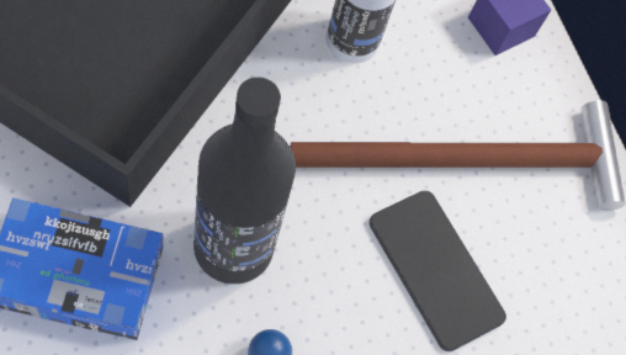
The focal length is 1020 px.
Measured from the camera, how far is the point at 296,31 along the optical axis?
1.062 meters

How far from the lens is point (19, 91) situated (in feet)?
3.254

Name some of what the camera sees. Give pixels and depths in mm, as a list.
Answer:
- phone [438,270]: 968 mm
- bottle [243,187]: 759 mm
- box [73,269]: 890 mm
- cube [509,12]: 1041 mm

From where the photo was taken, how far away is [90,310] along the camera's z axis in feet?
2.880

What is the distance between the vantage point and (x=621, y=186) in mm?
1012

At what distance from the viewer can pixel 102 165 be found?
90.9cm

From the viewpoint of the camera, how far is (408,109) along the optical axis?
1.043m

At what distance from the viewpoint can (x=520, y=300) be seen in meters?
0.975

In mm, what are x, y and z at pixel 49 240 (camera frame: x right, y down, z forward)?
(-233, 56, 897)

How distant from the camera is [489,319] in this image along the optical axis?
955mm

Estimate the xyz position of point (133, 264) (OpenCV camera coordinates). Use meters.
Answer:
(-0.159, 0.077, 0.899)
